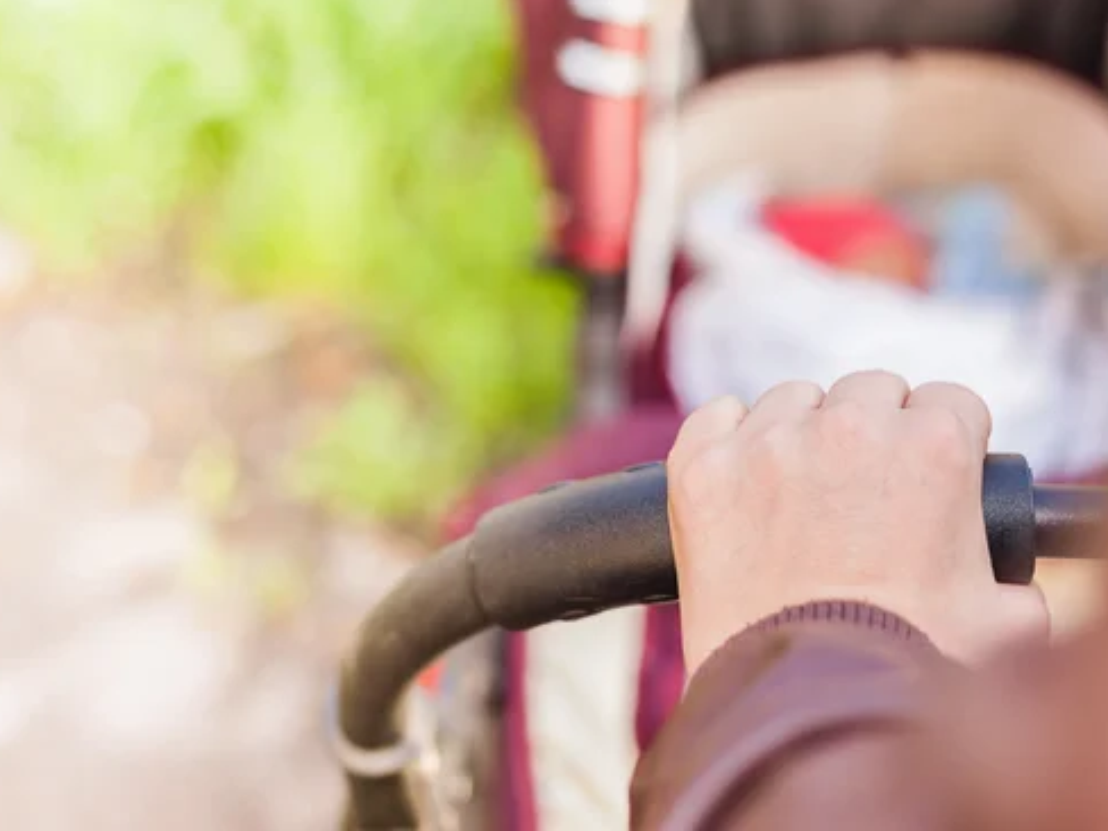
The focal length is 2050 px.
For the white blanket at (907, 334) and the black foam grip at (634, 546), whose distance to the camera is larger?
1: the white blanket 2: the black foam grip
1
Find the distance between the black foam grip at (634, 546) and the white blanket at (907, 334).
1: 272 mm 2: 2640 mm 3: 1237 mm 4: 580 mm
4
what depth is the spot at (1, 175) at
1: 1488 mm 2: 2539 mm 3: 4334 mm 4: 7396 mm
1
Does the spot at (775, 459) lie beyond 1000 mm of the camera?
1: Yes 2: No
2
how far away is the spot at (820, 657) from the camera in this shot
1: 238 mm 2: 491 mm
2
What depth does the camera see the spot at (316, 130) at?
1: 1416 mm 2: 923 mm 3: 2170 mm
1
